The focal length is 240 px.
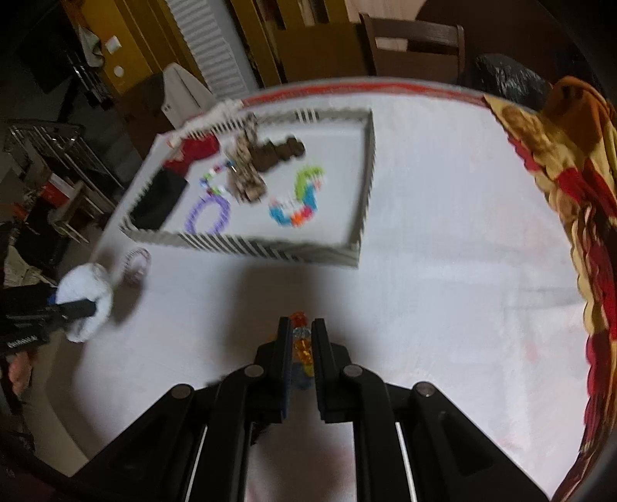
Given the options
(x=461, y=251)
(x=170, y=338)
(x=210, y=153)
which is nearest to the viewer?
(x=461, y=251)

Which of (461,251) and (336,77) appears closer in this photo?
(461,251)

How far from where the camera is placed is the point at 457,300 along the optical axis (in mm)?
165

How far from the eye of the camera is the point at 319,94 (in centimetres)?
39.6

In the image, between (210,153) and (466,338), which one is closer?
(466,338)

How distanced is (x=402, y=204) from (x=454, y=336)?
138mm

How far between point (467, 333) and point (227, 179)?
1.080ft

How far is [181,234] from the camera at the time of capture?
0.736 ft

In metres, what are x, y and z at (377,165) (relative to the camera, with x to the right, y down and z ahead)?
(0.095, -0.119, 0.256)

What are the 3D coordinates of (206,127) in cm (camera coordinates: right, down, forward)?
(-16.3, -24.4, 34.8)

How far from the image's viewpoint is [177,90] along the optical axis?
2.317 feet

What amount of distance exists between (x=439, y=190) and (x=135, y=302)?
385 millimetres

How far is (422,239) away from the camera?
199mm

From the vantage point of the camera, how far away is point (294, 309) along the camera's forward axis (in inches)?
7.73

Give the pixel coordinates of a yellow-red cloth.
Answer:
[579,185]

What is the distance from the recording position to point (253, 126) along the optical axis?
0.277 m

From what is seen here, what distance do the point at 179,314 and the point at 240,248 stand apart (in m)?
0.097

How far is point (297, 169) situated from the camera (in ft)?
0.909
